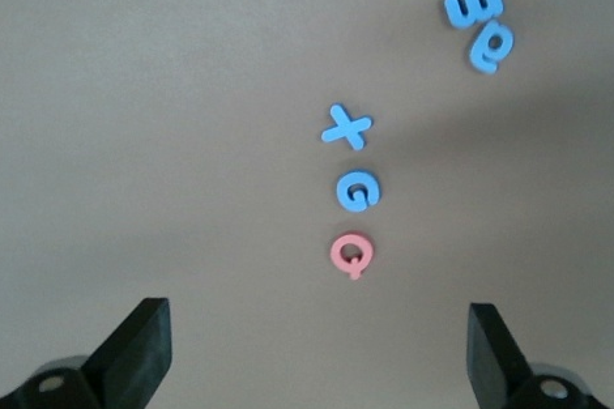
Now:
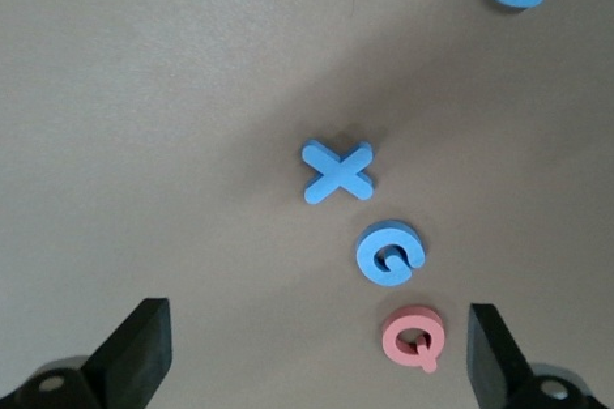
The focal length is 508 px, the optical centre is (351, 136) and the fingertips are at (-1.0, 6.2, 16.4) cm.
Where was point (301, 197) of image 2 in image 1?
[319, 135]
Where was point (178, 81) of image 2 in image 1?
[275, 40]
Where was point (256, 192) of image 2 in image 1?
[293, 123]
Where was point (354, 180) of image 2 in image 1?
[354, 136]
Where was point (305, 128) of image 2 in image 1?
[337, 95]
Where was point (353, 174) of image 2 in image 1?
[355, 131]
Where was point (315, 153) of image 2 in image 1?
[338, 111]
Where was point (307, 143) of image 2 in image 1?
[336, 104]
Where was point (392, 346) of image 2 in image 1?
[336, 253]
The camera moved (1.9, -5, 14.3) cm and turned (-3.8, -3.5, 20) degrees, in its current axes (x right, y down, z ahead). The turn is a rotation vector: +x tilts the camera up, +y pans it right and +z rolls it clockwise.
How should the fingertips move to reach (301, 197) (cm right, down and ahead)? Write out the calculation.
In image 1: (319, 135)
Lens distortion: small
Corrected for the turn = (319, 135) rotated by (3.8, 3.5, -20) degrees = (345, 108)
Parallax in y = 108 - 197 = -89 px
Pixels from centre = 108 - 136 = -28 px
Depth = (focal length * move down - pixels from centre * move ahead) / parallax = (508 * (-5) - (-28) * 14.3) / (-89) = (-2540 - (-400.4)) / (-89) = -2139.6 / (-89) = 24.0 cm
Right of the camera = (x - centre x) * depth / focal length = (301 - 351) * 24.0 / 508 = -2.4 cm
Down from the camera = (y - centre y) * depth / focal length = (197 - 136) * 24.0 / 508 = 2.9 cm
From the fingertips = (right, down, depth) - fingertips = (-2.4, 2.9, 24.0) - (-1.0, 6.2, 16.4) = (-1.4, -3.3, 7.6) cm
If I closed now, would that point be between the fingertips? no
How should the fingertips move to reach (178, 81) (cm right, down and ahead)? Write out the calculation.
In image 1: (275, 40)
Lens distortion: small
Corrected for the turn = (275, 40) rotated by (3.8, 3.5, -20) degrees = (271, 33)
Parallax in x = 271 - 178 = 93 px
Pixels from centre = 271 - 351 = -80 px
Depth = (focal length * move right - pixels from centre * move ahead) / parallax = (508 * 1.9 - (-80) * 14.3) / 93 = (965.2 - (-1144)) / 93 = 2109.2 / 93 = 22.7 cm
Right of the camera = (x - centre x) * depth / focal length = (178 - 351) * 22.7 / 508 = -7.7 cm
Down from the camera = (y - centre y) * depth / focal length = (81 - 136) * 22.7 / 508 = -2.5 cm
From the fingertips = (right, down, depth) - fingertips = (-7.7, -2.5, 22.7) - (-1.0, 6.2, 16.4) = (-6.7, -8.7, 6.3) cm
If I closed now, would that point be between the fingertips? no
